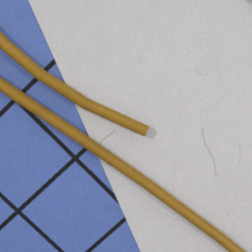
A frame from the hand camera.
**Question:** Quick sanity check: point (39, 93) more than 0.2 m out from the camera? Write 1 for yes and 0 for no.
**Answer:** 1

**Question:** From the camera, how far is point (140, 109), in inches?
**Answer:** about 9.8 in

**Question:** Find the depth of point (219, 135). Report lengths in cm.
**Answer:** about 25.3 cm

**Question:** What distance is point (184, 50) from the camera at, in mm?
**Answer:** about 242 mm

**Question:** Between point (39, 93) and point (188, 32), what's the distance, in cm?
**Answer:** about 8.6 cm

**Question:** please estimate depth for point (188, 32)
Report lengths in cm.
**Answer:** about 24.0 cm

